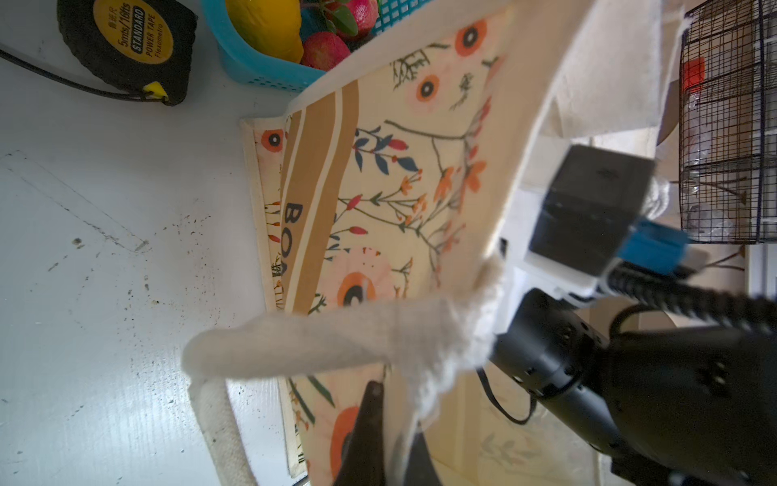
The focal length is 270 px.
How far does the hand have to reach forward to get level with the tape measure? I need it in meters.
0.167

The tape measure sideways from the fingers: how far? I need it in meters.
left 0.174

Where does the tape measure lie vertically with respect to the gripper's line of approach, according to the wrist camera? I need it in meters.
up 0.121

